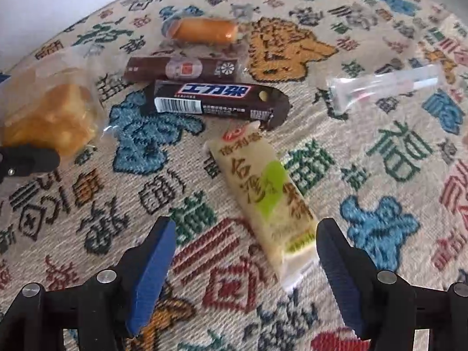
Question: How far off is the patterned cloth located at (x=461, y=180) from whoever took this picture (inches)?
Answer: 6.7

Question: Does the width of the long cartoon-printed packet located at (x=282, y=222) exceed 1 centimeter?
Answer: yes

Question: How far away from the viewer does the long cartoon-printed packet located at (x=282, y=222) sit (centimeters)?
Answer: 14.3

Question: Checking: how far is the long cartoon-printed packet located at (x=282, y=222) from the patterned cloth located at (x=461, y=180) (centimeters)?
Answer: 15.8

